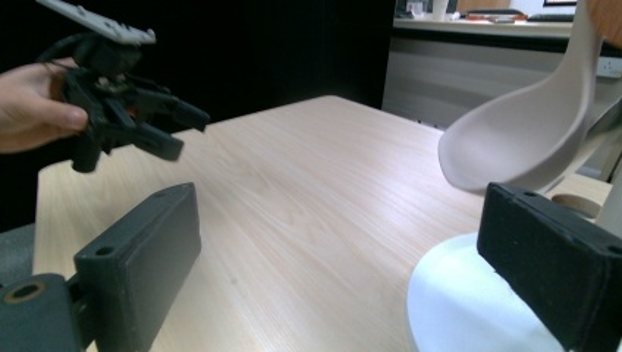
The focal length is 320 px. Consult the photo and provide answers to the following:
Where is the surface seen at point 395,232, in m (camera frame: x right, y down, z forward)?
(0.090, 0.061, 0.338)

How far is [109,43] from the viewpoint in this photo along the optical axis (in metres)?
0.293

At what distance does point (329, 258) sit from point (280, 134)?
1.080 feet

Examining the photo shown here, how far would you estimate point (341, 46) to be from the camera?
4.940 feet

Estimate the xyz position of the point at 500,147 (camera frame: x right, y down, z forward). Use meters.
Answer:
(0.116, -0.017, 0.193)

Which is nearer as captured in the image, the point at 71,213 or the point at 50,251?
the point at 50,251

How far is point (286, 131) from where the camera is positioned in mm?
601

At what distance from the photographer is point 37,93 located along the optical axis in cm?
29.0

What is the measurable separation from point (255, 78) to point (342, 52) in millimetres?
434

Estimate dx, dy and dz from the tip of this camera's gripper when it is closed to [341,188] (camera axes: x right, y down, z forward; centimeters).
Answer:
(3.1, 1.1, 30.7)

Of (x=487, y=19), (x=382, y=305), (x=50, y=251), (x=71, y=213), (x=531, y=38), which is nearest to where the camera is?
(x=382, y=305)

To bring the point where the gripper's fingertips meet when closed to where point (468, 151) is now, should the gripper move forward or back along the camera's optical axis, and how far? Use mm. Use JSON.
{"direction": "forward", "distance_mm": 92}

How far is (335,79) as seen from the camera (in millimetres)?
1602

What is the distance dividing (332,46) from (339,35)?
0.218 ft

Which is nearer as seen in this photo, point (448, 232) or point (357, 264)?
point (357, 264)

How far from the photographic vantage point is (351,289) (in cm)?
27.5

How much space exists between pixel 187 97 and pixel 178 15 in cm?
31.9

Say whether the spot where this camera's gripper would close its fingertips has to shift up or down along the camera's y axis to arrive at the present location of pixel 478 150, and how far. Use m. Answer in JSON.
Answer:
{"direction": "up", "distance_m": 0.022}

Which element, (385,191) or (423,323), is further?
(385,191)

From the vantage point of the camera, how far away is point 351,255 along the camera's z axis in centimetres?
31.0

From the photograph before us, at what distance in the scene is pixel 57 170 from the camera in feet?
1.609

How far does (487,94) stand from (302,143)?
121.9 centimetres

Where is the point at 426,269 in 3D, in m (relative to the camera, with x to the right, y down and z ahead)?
(0.101, 0.082, 0.276)

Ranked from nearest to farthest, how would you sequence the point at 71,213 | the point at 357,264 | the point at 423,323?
1. the point at 423,323
2. the point at 357,264
3. the point at 71,213

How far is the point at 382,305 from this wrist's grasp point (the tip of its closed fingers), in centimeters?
18.5

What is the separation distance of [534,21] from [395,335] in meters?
1.606

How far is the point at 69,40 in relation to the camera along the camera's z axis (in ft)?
0.990
